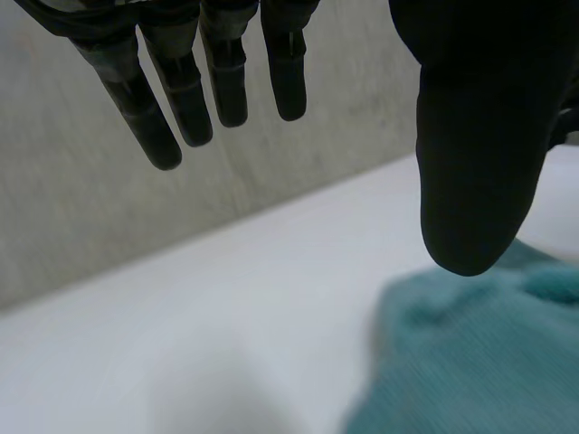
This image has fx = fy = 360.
Quick one: depth of the surface at [80, 111] in centimeters? Answer in JSON.
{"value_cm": 60.3}

For this image, is the camera closer to the surface at [125, 246] or not, when compared with the surface at [539, 234]? Answer in JSON.
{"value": false}

Relative to the camera, is the surface at [98, 261] nearer than the surface at [70, 349]? Answer in JSON.
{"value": false}

Can you tell how far the surface at [325, 243] is from the camera in centimeters? Answer in JSON.
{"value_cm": 58.4}

From where this photo was taken, how far away is the surface at [407, 99] in centimeters? Answer in JSON.
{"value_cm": 89.1}

